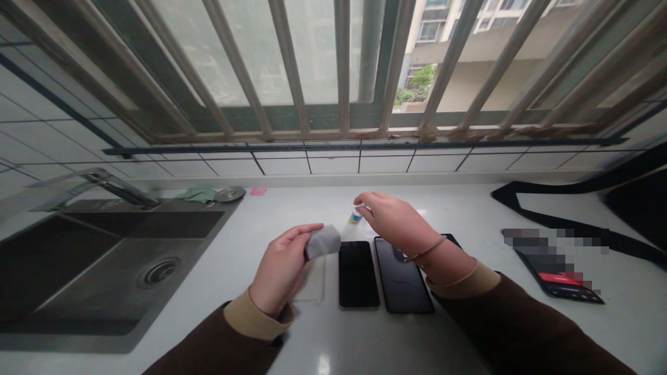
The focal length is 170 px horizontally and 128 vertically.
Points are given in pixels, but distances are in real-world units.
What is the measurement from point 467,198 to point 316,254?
0.49 metres

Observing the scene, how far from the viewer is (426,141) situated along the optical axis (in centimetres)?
42.8

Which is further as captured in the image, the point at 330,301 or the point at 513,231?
the point at 513,231

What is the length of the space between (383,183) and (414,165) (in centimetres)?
11.8

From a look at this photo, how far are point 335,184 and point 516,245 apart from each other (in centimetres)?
46.1

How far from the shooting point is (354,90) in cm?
46.9

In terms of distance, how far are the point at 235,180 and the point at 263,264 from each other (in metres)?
0.42

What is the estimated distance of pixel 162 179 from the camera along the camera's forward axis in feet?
1.81

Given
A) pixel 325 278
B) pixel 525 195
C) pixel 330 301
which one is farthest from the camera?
pixel 525 195

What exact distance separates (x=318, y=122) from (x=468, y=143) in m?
0.42

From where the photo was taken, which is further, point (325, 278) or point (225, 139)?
point (225, 139)

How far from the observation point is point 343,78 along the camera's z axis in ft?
1.09

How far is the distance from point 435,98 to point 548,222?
0.48 metres

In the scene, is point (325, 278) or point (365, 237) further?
point (365, 237)

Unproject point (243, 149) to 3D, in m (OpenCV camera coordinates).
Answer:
(-0.256, -0.141, 0.452)

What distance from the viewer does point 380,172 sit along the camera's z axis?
51.9 centimetres

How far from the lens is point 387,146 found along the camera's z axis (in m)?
0.44

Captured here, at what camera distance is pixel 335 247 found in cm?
31.2

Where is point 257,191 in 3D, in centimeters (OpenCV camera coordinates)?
(-26.7, 1.2, 55.0)

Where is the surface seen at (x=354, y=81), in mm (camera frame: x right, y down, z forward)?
(43, -383, 451)

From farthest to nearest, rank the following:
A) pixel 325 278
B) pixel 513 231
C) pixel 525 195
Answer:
pixel 525 195, pixel 513 231, pixel 325 278

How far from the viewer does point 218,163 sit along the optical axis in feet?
1.63

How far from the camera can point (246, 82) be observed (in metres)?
0.35
